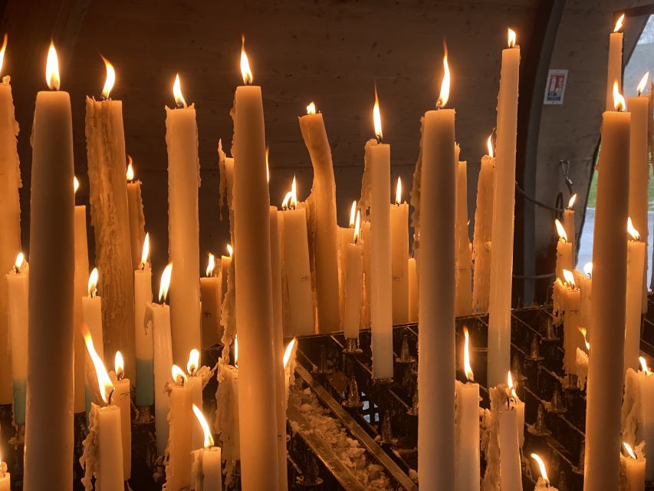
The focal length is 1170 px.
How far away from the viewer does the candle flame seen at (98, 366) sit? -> approx. 87.4 centimetres
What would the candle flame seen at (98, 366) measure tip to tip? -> approx. 6.0 centimetres
